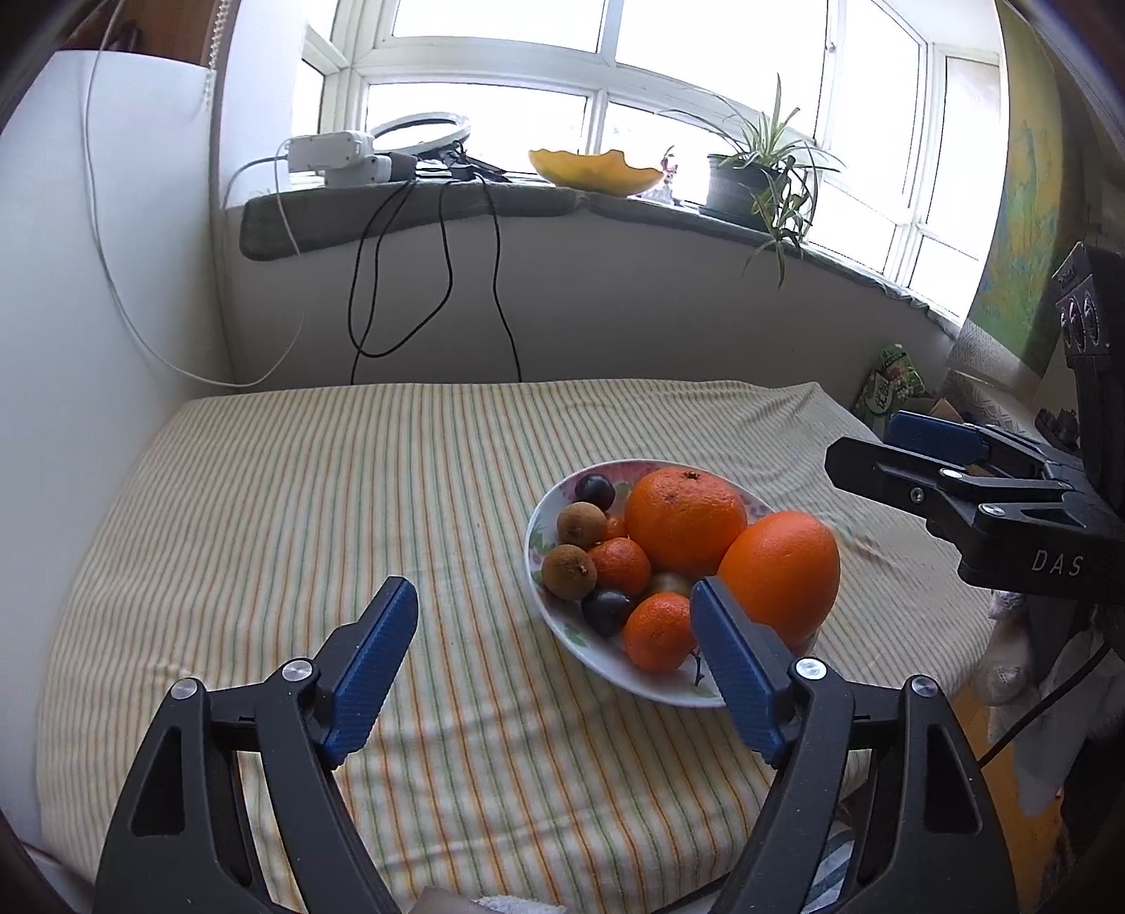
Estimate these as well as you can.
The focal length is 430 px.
> Considering the gripper fingers open to 1cm, is the brown fruit near (568, 572) narrow enough to fit between them?
1) No
2) Yes
1
> If the striped cloth near (505, 769) is your reference, is the brown fruit near (568, 572) up or down in this image?
1) down
2) up
2
> Seen from the camera, does the dark fruit near (607, 610) have to move closer or farther to get over to the yellow dish near (603, 173)?
1) farther
2) closer
1
> is the yellow dish near (603, 173) closer to the camera than the striped cloth near (505, 769) or farther? select one please
1) closer
2) farther
2
> Which way does the striped cloth near (505, 769) have to go in the picture to reach the yellow dish near (603, 173)? Up or down?
1) up
2) down
1
> For the yellow dish near (603, 173) to reach the white bowl near (603, 655), which depth direction relative to the camera is needed: farther or closer?
1) farther
2) closer
2
> To get to the dark fruit near (607, 610), does the striped cloth near (505, 769) need to travel up or down in the frame?
1) up
2) down
1
